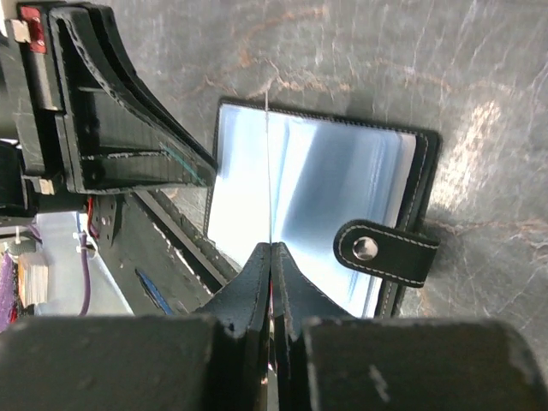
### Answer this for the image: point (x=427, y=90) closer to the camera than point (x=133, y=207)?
yes

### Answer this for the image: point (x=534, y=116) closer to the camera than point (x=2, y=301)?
yes

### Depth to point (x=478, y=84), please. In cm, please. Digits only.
14.0

